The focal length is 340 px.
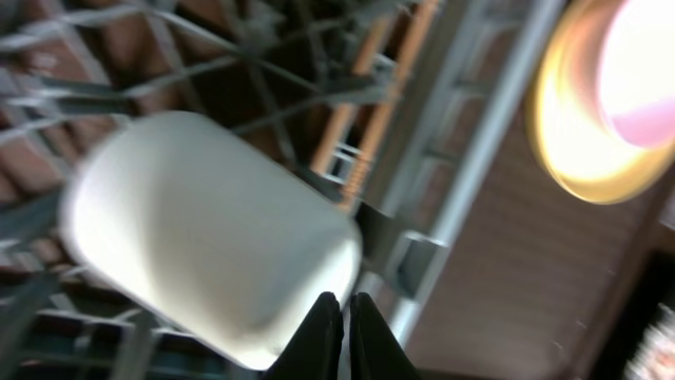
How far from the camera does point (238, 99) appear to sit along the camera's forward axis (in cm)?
20.2

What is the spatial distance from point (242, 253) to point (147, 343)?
0.16m

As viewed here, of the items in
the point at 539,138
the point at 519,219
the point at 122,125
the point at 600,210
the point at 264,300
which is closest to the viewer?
the point at 264,300

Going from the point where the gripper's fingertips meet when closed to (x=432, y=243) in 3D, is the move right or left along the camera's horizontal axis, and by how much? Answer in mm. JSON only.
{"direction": "right", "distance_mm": 45}

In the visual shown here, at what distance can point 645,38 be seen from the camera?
0.935ft

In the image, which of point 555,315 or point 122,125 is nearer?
point 122,125

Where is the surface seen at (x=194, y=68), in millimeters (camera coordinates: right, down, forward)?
(-81, -68, 190)

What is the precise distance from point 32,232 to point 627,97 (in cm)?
40.5

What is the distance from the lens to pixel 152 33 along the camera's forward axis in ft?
0.59

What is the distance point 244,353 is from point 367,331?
0.06 m

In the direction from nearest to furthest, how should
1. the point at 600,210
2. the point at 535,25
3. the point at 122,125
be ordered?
the point at 535,25, the point at 122,125, the point at 600,210

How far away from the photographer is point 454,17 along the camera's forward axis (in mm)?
202

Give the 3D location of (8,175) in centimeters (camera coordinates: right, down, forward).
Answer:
(-17.5, -0.8, 18.0)

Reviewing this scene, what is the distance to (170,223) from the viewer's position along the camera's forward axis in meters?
0.11

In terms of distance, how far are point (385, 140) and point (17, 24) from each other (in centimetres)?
19.9

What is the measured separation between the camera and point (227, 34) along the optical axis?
0.625 ft

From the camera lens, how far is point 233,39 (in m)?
0.19

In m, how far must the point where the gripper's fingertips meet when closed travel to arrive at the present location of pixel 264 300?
0.02

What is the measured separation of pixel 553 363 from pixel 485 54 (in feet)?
1.17

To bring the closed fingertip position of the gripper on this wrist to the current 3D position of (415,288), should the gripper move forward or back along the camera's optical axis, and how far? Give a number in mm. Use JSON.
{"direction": "forward", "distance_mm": 71}

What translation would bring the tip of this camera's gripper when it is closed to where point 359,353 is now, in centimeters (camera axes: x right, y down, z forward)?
(0.5, -0.3, -3.1)

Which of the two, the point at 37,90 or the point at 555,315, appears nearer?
the point at 37,90

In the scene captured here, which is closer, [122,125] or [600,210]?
[122,125]

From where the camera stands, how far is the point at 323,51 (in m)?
0.21

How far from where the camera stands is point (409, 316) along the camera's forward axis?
0.16 m

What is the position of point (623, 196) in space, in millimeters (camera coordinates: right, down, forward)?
(261, 6, 312)
